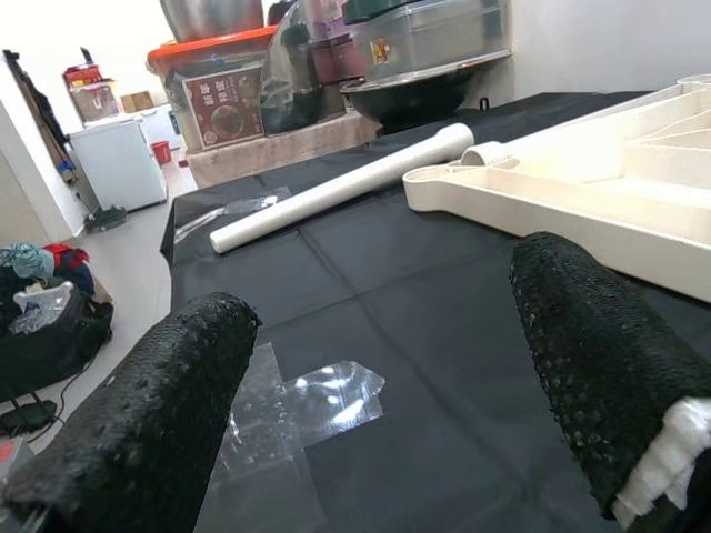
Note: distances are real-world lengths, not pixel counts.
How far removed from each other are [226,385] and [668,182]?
46.5 cm

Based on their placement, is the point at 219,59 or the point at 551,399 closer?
the point at 551,399

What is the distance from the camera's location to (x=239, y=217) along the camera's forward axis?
596 millimetres

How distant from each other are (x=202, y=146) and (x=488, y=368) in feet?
4.005

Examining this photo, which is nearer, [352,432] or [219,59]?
[352,432]

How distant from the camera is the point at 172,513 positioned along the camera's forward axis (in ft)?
0.217

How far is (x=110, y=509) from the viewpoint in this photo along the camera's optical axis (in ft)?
0.183

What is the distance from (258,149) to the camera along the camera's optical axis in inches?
50.87

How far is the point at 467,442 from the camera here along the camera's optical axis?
219 mm

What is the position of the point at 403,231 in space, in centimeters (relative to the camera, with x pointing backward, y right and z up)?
(-46.6, 4.5, 3.5)

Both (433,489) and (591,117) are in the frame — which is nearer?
(433,489)

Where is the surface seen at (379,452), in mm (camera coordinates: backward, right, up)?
(-223, 10, -93)

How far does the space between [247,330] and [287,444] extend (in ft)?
0.539

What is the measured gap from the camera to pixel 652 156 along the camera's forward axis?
42.8 cm

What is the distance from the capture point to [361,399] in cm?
26.0

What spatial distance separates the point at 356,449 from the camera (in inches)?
9.00

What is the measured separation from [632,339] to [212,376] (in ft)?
0.218

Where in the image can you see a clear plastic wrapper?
(300,405)
